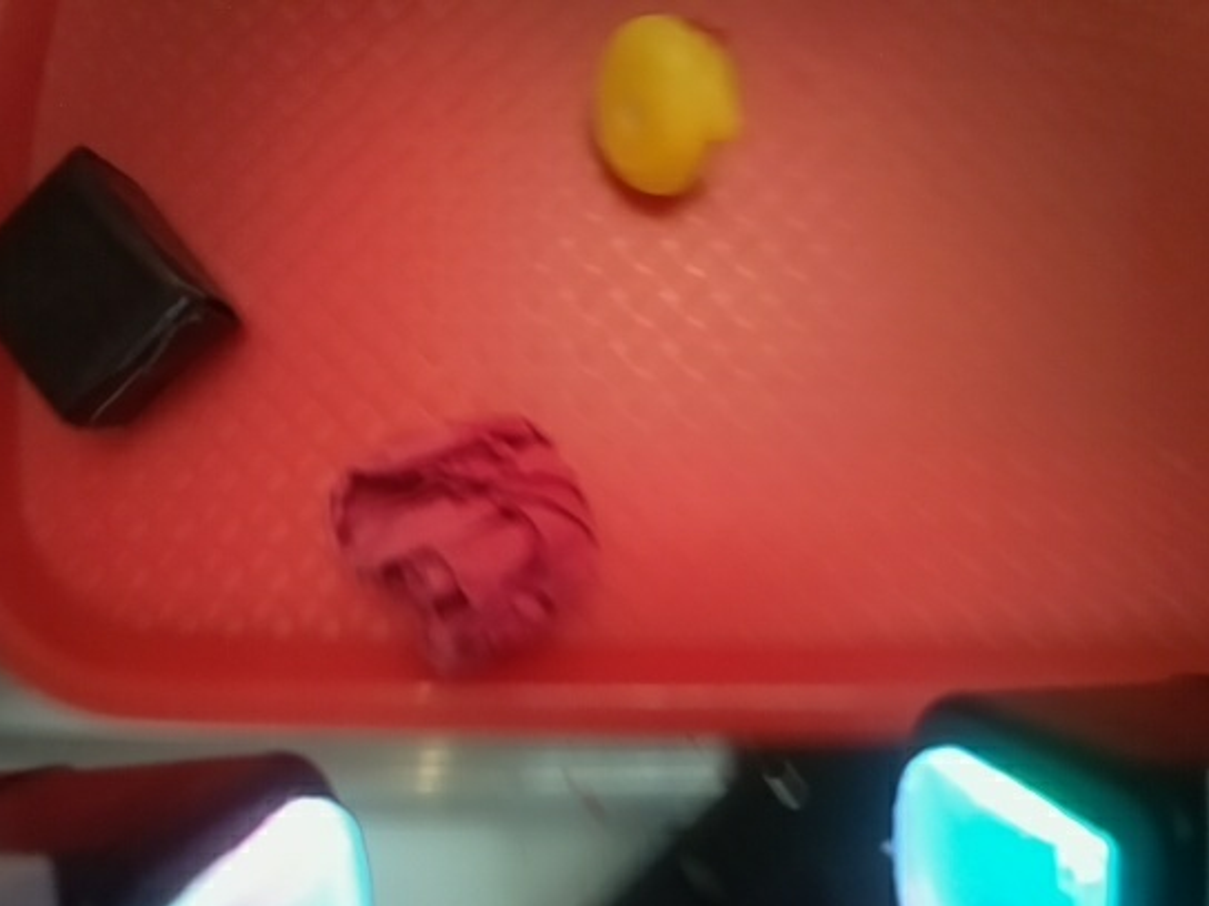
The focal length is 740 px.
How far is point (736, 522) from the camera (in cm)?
17.6
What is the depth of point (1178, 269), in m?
0.17
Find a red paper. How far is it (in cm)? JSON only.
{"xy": [465, 538], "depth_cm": 13.3}
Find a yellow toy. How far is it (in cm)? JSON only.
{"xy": [663, 101], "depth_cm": 14.8}
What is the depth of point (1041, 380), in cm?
17.5
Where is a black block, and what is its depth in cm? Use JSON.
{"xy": [96, 283], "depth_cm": 15.0}
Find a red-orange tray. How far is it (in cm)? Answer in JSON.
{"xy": [1030, 443], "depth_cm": 17.6}
